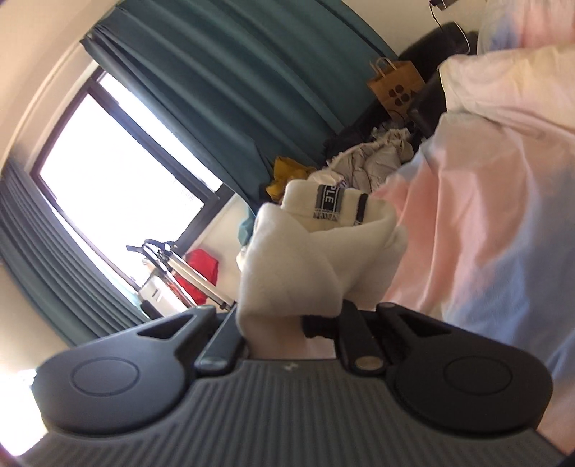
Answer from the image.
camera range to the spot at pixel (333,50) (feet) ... 5
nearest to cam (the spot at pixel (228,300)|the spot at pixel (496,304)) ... spot at pixel (496,304)
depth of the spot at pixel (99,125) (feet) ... 5
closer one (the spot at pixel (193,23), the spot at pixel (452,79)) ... spot at pixel (452,79)
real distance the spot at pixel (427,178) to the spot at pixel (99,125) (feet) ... 7
